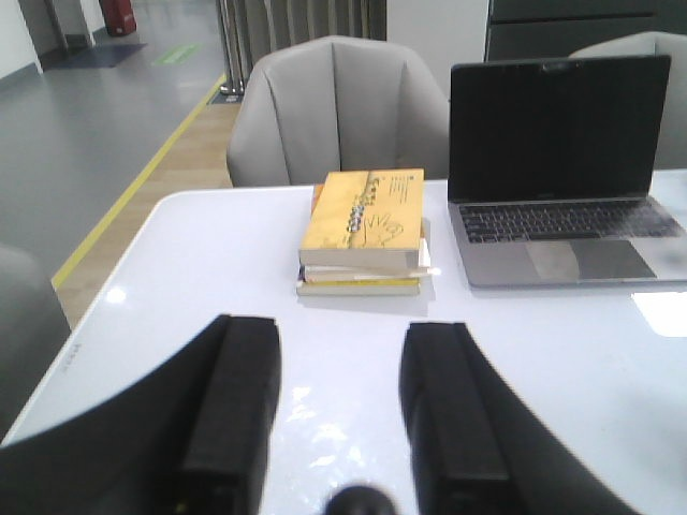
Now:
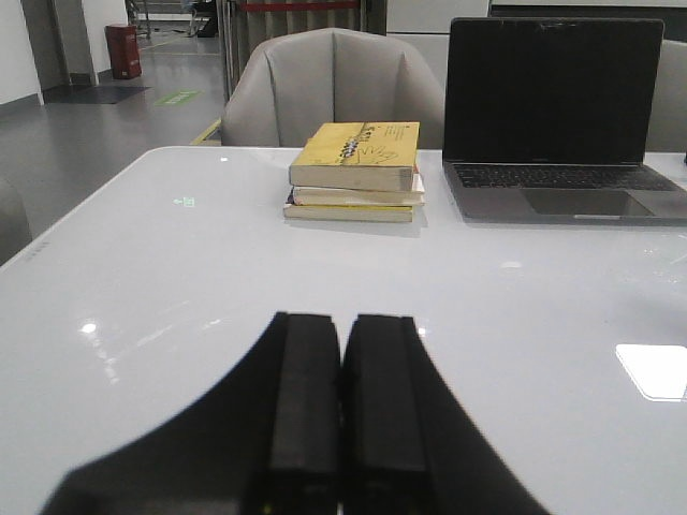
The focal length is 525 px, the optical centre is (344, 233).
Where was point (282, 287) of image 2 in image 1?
[301, 395]
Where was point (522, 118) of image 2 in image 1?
[526, 158]
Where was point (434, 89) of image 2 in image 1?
[438, 100]
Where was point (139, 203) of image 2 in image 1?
[158, 280]
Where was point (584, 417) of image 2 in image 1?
out of view
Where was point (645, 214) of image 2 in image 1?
[647, 274]
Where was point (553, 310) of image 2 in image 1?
[554, 417]
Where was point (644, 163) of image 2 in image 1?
[650, 194]
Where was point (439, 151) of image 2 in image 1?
[445, 183]
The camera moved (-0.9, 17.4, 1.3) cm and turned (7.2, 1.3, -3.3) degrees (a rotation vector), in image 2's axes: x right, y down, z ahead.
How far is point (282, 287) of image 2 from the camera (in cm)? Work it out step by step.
Match in image 1: (301, 395)
Lens distortion: small
Corrected for the turn = (301, 395) rotated by (-7.2, -1.3, 3.3) degrees = (275, 468)
Parallax in y = 468 - 287 = 181 px
Pixels from centre = 468 - 233 = 235 px
Depth = (focal length * move down - pixels from centre * move ahead) / parallax = (525 * 17.4 - 235 * 1.3) / 181 = (9135 - 305.5) / 181 = 8829.5 / 181 = 48.8 cm
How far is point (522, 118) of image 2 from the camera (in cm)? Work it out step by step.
Match in image 1: (526, 158)
Lens distortion: small
Corrected for the turn = (526, 158) rotated by (-7.2, -1.3, 3.3) degrees = (513, 235)
Parallax in y = 235 - 118 = 117 px
Pixels from centre = 235 - 233 = 2 px
Depth = (focal length * move down - pixels from centre * move ahead) / parallax = (525 * 17.4 - 2 * 1.3) / 117 = (9135 - 2.6) / 117 = 9132.4 / 117 = 78.1 cm
